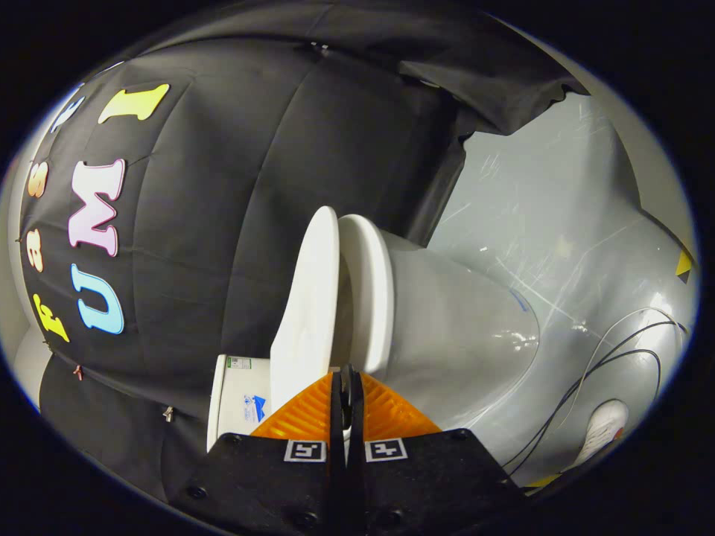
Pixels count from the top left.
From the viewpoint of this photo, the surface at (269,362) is 600mm away.
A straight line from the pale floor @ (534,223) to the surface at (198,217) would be 1076mm long.
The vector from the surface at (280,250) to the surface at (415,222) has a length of 602mm.
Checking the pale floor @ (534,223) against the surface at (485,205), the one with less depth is the pale floor @ (534,223).
